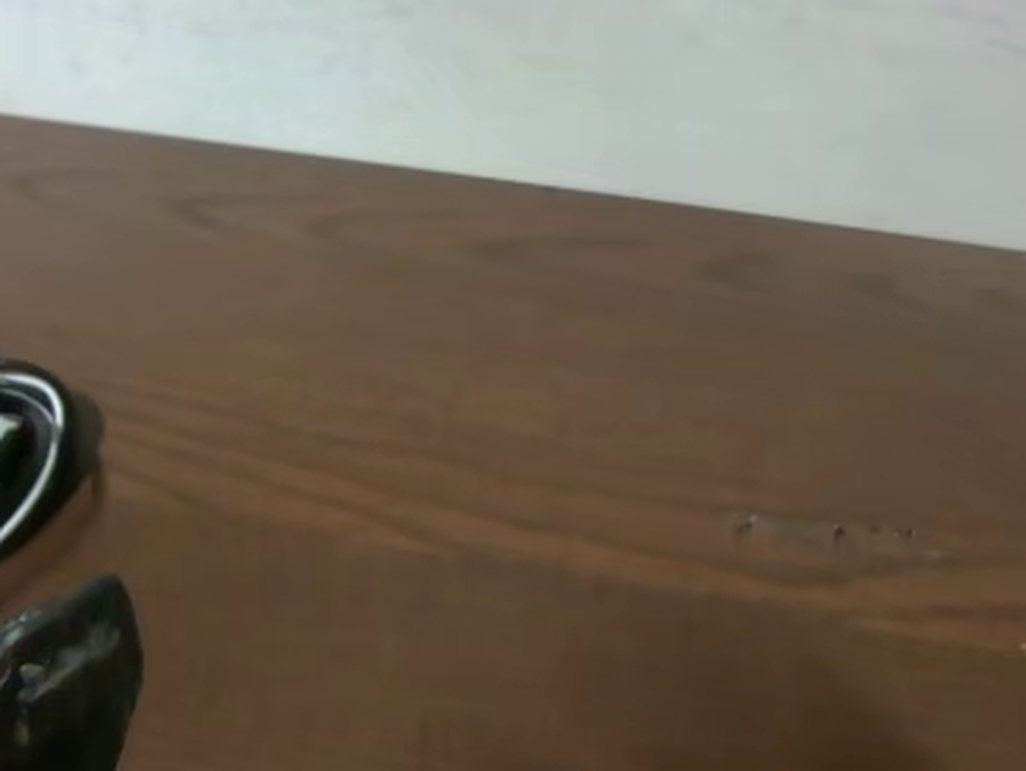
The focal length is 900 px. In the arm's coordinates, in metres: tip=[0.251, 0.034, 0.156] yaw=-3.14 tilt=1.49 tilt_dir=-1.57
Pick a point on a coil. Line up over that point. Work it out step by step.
Coil: pixel (23, 489)
Going straight down, the gripper lands: below the image
Gap right in the image: about -0.190 m
Gap up in the image: about 0.181 m
Image right, in the arm's axes = (cos(yaw), sin(yaw)) = (cos(-3.14), sin(-3.14)) = (-1.000, -0.002)
Image up, in the arm's axes = (-sin(yaw), cos(yaw)) = (0.002, -1.000)
Move = gap right * image right + gap up * image up = -0.190 * (-1.000, -0.002) + 0.181 * (0.002, -1.000) = (0.190, -0.181) m
Goal = tip + move = (0.251, 0.034) + (0.190, -0.181) = (0.441, -0.147) m
Length of the move = sqrt(0.190^2 + (-0.181)^2) = 0.262 m
Lined up before moving (within 0.02 m)? 0.262 >= 0.02, so no
